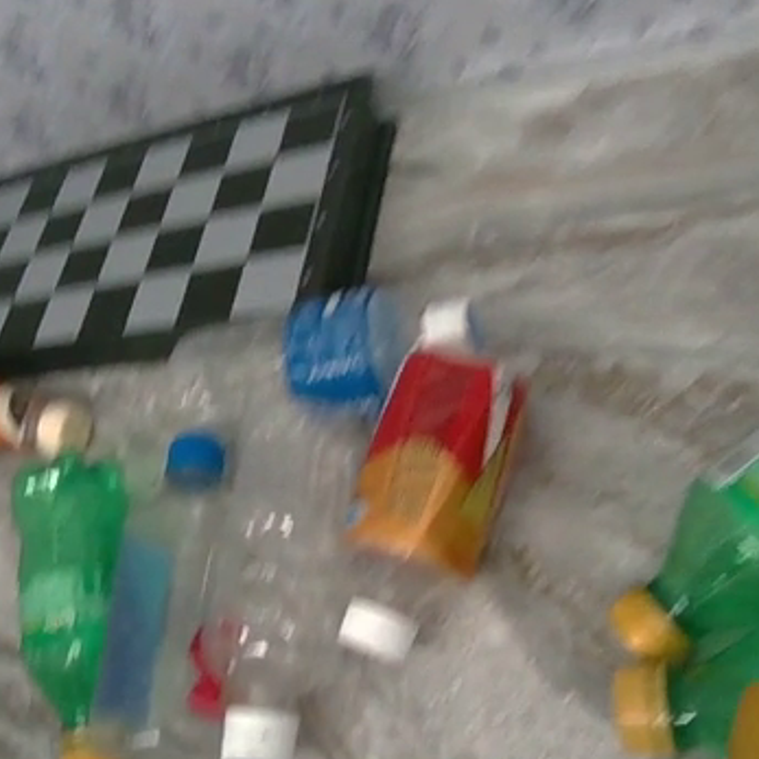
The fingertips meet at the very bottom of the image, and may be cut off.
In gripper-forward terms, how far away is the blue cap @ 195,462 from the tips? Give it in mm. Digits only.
319
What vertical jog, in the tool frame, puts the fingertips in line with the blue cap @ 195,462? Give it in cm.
14.2 down
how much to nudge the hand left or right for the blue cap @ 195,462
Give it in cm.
5.5 left
